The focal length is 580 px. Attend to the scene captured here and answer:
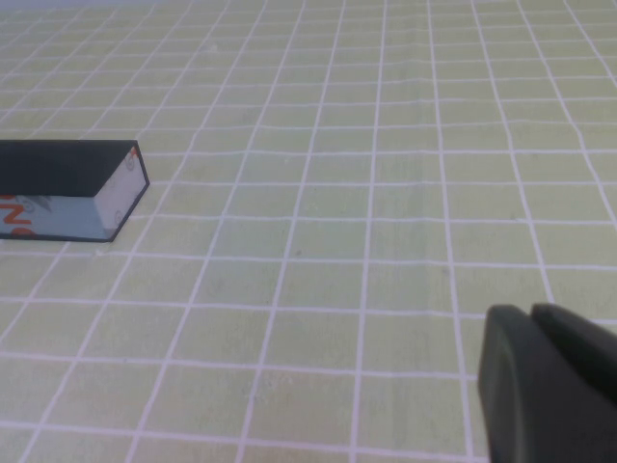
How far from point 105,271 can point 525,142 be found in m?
0.314

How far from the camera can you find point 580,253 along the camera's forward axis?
344mm

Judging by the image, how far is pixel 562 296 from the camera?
0.320m

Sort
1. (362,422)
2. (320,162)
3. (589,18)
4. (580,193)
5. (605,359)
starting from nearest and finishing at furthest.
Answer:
(605,359) → (362,422) → (580,193) → (320,162) → (589,18)

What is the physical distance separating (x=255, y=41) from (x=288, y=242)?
0.353 m

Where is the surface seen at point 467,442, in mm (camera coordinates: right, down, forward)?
(70, 87, 259)

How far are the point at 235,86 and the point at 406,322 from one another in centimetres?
33.8

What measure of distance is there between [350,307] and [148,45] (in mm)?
472

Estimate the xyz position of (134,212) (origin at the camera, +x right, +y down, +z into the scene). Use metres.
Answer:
(-0.121, -0.022, 0.414)

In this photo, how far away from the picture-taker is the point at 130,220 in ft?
1.336

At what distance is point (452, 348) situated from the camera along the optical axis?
0.979 feet

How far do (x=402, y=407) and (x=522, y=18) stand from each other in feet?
1.668

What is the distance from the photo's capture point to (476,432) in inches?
10.31

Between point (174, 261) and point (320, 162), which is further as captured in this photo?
point (320, 162)

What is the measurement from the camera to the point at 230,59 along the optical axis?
0.614 m

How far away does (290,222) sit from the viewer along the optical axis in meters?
0.390

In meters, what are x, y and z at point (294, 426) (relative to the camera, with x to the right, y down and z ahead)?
(-0.006, 0.085, 0.272)

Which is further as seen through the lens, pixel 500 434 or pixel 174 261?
pixel 174 261

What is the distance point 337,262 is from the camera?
35.5 centimetres

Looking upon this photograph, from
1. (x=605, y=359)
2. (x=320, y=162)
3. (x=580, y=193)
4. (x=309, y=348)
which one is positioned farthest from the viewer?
(x=320, y=162)

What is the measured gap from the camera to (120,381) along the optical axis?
301mm

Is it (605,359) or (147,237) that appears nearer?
(605,359)

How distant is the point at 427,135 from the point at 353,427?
0.267 metres
